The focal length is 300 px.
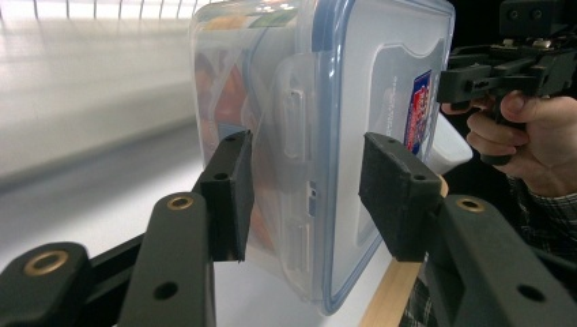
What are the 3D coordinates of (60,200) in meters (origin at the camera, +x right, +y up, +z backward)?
(-0.158, -0.026, -0.204)

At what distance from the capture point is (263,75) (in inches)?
4.57

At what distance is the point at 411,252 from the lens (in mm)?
87

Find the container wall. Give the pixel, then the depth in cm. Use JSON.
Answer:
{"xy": [225, 89], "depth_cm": 13.8}

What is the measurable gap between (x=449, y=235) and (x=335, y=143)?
51mm

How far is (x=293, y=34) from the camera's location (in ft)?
0.330

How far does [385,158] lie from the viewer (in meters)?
0.095

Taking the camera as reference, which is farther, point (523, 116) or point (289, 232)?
point (523, 116)

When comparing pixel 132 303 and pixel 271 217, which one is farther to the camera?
pixel 271 217

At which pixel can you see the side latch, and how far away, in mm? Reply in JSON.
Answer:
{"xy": [306, 198], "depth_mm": 123}

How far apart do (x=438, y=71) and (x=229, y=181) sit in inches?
8.26

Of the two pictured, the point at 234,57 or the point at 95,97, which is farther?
the point at 95,97

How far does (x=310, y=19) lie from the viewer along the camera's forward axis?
0.096 m

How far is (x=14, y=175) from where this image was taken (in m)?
0.188

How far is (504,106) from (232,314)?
0.265 metres

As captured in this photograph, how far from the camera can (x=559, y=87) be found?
230 millimetres

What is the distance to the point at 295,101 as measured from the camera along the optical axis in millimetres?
106

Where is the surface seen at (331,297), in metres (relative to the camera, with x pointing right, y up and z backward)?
(0.023, -0.072, -0.158)
